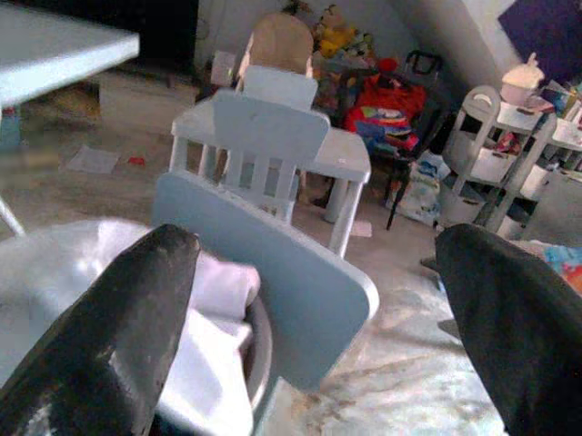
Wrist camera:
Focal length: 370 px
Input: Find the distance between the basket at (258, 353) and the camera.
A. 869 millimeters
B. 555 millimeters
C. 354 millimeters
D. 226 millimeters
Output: C
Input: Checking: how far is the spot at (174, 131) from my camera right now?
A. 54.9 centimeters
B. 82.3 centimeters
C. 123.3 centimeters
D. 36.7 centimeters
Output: C
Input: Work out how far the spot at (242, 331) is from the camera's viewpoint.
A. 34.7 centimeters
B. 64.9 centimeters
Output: A
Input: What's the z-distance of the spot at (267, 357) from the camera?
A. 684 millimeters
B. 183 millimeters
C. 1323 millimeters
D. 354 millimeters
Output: D
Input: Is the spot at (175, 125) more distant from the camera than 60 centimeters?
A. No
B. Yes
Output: B
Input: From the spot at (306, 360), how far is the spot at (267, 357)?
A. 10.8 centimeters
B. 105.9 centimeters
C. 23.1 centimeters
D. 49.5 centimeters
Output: A
